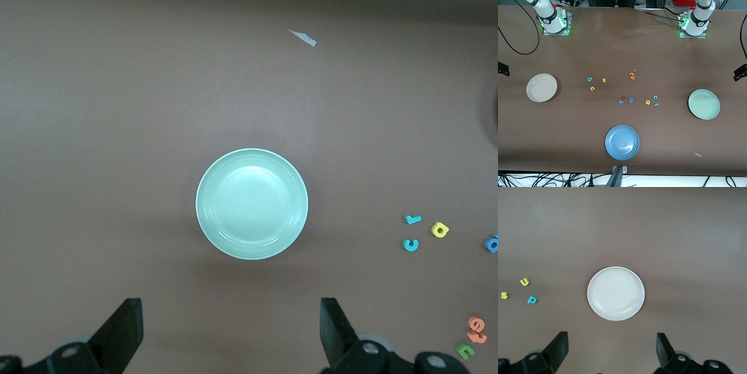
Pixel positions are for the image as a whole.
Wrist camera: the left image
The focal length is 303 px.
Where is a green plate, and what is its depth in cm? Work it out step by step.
Pixel: (250, 203)
Endpoints: (195, 203), (308, 203)
Span in pixels = 308 - 195 = 113 px
Real span ~ 19.8 cm
Distance from the camera = focal length * real span / span in pixels = 303 * 19.8 / 113 = 53.1 cm
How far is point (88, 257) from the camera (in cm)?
57.0
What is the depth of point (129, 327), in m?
0.135
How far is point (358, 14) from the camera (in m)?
0.528
